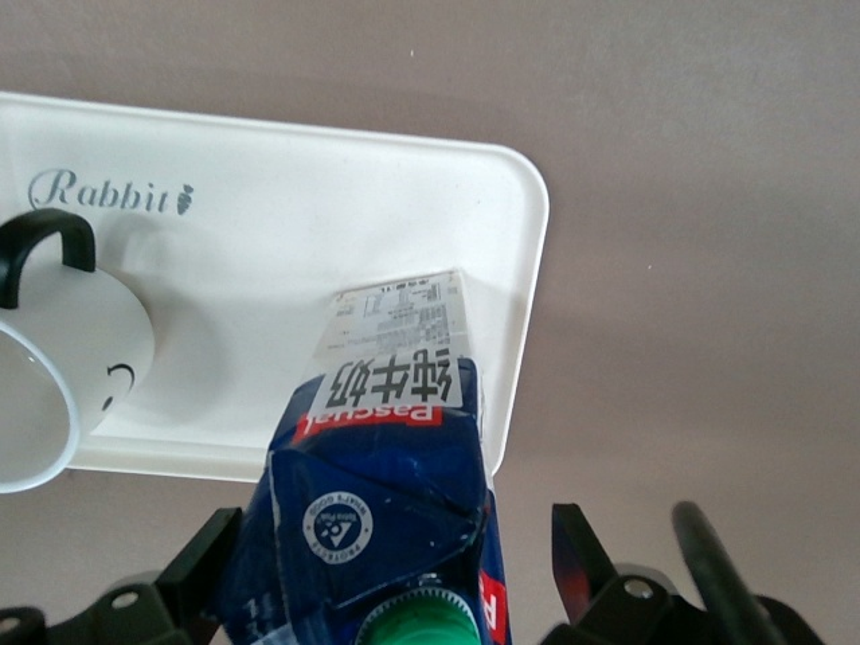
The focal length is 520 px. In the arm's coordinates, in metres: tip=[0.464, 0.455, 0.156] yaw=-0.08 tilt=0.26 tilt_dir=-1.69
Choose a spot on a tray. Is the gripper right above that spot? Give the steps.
Tray: at (234, 222)
Where the gripper would land: (414, 327)
Error right in the image ≈ -0.095 m
Error up in the image ≈ 0.064 m
Image right, in the arm's axes = (cos(yaw), sin(yaw)) = (cos(-0.08), sin(-0.08)) = (0.997, -0.080)
Image up, in the arm's axes = (-sin(yaw), cos(yaw)) = (0.080, 0.997)
Move = error right × image right + error up × image up = -0.095 × (0.997, -0.080) + 0.064 × (0.080, 0.997) = (-0.090, 0.071) m
Target = tip + move = (0.464, 0.455) + (-0.090, 0.071) = (0.374, 0.526) m
Distance to move = √((-0.090)² + 0.071²) = 0.115 m
Lined up (within 0.02 m)? 0.115 ≥ 0.02, so no
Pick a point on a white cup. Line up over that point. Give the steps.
White cup: at (75, 341)
Where the gripper would land: (414, 327)
Error right in the image ≈ -0.151 m
Error up in the image ≈ 0.022 m, after correcting for the viewing angle (in raw pixels, the point is below the landing spot)
Image right, in the arm's axes = (cos(yaw), sin(yaw)) = (cos(-0.08), sin(-0.08)) = (0.997, -0.080)
Image up, in the arm's axes = (-sin(yaw), cos(yaw)) = (0.080, 0.997)
Move = error right × image right + error up × image up = -0.151 × (0.997, -0.080) + 0.022 × (0.080, 0.997) = (-0.149, 0.034) m
Target = tip + move = (0.464, 0.455) + (-0.149, 0.034) = (0.315, 0.489) m
Distance to move = √((-0.149)² + 0.034²) = 0.153 m
Lined up before the move (within 0.02 m)? 0.153 ≥ 0.02, so no
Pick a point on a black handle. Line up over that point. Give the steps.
Black handle: at (31, 227)
Where the gripper would land: (414, 327)
Error right in the image ≈ -0.163 m
Error up in the image ≈ 0.073 m
Image right, in the arm's axes = (cos(yaw), sin(yaw)) = (cos(-0.08), sin(-0.08)) = (0.997, -0.080)
Image up, in the arm's axes = (-sin(yaw), cos(yaw)) = (0.080, 0.997)
Move = error right × image right + error up × image up = -0.163 × (0.997, -0.080) + 0.073 × (0.080, 0.997) = (-0.157, 0.086) m
Target = tip + move = (0.464, 0.455) + (-0.157, 0.086) = (0.307, 0.541) m
Distance to move = √((-0.157)² + 0.086²) = 0.179 m
Lined up before the move (within 0.02 m)? 0.179 ≥ 0.02, so no
